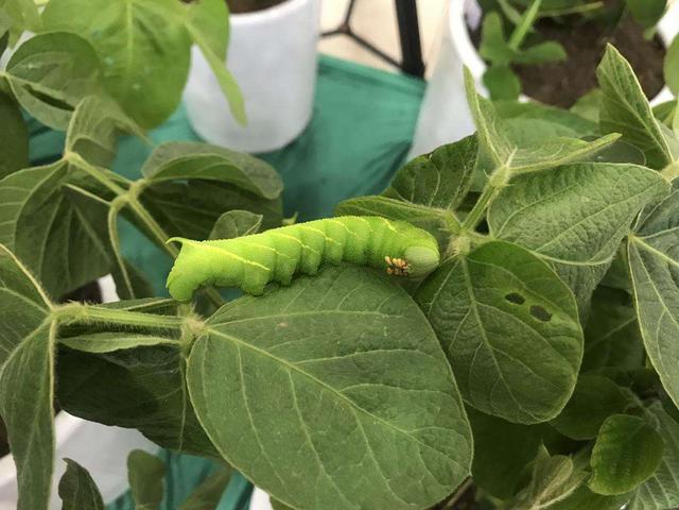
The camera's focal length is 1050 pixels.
(1) What's the real length of the plant stem near x=115, y=317, longest dimension? Give it in mm.
Solution: 35 mm
(2) Measure the width of the plant stem near x=115, y=317 from the image. Give it in mm.
Solution: 4 mm
(3) How wide is the large green leaf near x=506, y=330, for grasping purposes? Give it in mm.
Solution: 51 mm
(4) Report the depth value at the large green leaf near x=506, y=330. Give it in mm.
Solution: 294 mm
